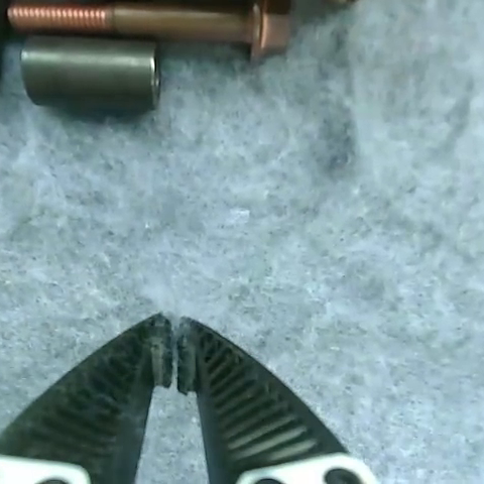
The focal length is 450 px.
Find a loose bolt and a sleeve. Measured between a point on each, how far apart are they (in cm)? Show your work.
Loose bolt: pixel (146, 17), depth ≈ 11.9 cm
Sleeve: pixel (89, 71), depth ≈ 11.8 cm
Difference across the image ≈ 2.0 cm
Depth difference = 11.9 - 11.8 = 0.1 cm
Distance = √(difference across the image² + depth difference²) = √(2.0² + 0.1²) = 2.0 cm
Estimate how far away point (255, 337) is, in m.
0.148
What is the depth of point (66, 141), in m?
0.136
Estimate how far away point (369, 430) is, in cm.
15.5
